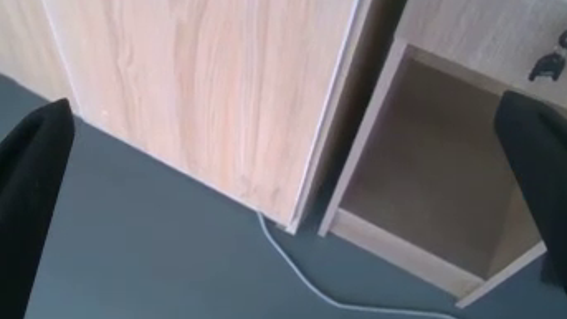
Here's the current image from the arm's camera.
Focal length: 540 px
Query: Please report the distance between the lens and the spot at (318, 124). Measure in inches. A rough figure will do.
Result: 26in
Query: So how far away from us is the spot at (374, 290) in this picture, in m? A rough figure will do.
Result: 0.98m
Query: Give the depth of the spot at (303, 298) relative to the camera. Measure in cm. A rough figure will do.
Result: 96cm
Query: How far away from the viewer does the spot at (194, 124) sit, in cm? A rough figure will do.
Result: 78cm
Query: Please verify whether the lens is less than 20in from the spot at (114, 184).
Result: no
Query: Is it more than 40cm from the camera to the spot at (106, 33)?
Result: yes
